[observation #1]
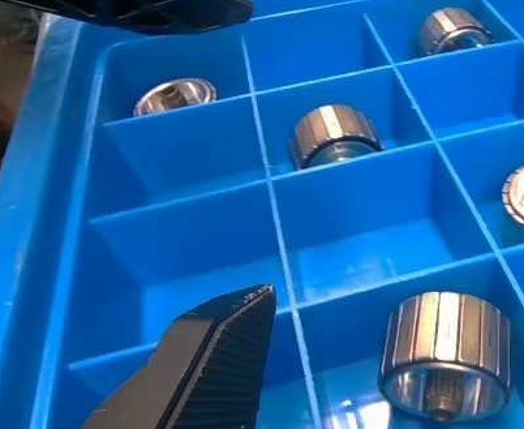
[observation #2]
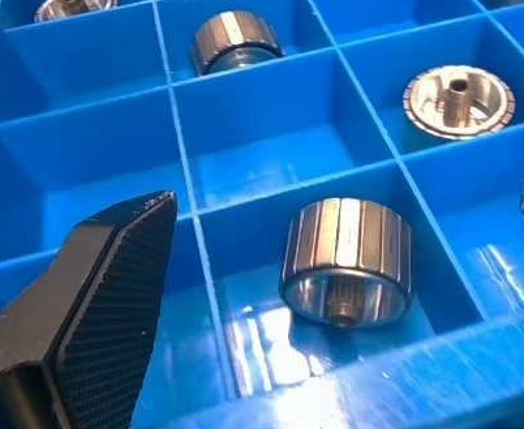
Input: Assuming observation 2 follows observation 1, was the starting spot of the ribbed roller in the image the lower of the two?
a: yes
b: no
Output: a
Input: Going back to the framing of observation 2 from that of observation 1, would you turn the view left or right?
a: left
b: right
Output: b
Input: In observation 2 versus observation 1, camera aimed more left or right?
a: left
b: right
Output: b
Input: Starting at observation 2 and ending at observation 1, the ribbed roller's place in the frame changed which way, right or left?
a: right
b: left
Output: a
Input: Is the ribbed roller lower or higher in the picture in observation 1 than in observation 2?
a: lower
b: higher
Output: a
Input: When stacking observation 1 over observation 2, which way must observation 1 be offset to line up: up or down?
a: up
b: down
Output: a
